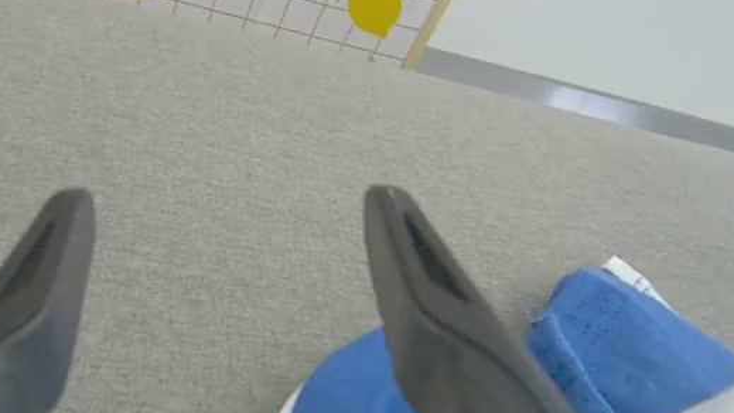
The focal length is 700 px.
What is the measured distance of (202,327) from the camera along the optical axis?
0.224m

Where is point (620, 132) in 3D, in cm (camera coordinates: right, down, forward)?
(17.2, -5.4, 53.1)

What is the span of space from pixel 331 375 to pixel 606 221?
9.39 inches

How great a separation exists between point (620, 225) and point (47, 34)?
0.310 m

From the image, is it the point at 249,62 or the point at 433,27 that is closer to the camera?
the point at 249,62

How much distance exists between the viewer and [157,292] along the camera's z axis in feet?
0.740

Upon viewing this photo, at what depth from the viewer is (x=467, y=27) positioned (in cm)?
121.4

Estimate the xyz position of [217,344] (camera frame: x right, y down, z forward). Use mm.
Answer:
(-48, 44, 222)

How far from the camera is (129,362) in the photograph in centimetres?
20.3

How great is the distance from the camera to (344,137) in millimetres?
348

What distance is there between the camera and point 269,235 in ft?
0.883

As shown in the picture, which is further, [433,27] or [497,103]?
[433,27]

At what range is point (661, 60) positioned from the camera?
1.356 metres

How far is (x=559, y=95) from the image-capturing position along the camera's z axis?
1.357m

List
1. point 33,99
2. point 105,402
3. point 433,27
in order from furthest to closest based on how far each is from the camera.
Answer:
point 433,27 → point 33,99 → point 105,402

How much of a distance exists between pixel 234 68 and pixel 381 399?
22.2cm

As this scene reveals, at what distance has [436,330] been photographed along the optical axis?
86 millimetres

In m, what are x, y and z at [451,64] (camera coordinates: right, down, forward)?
(0.143, -0.251, 1.262)

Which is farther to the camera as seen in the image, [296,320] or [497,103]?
[497,103]

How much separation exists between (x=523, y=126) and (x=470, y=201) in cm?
12.5

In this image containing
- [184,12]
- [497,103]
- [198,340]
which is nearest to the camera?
[198,340]

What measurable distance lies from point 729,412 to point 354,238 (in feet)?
0.435

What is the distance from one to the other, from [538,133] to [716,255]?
0.373ft
